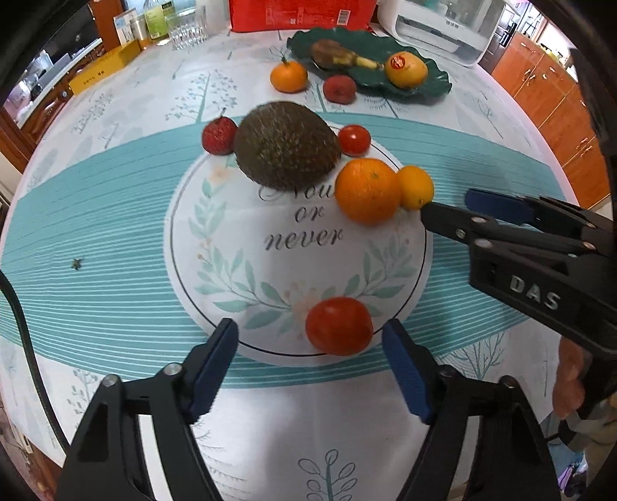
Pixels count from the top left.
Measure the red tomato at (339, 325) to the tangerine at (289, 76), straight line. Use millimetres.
Approximately 233 mm

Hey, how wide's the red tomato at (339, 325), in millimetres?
Approximately 37 mm

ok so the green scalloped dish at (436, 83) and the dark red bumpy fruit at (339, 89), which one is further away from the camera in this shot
The green scalloped dish

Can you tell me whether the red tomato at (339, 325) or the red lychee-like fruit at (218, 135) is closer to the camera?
The red tomato

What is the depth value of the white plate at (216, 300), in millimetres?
Approximately 142 mm

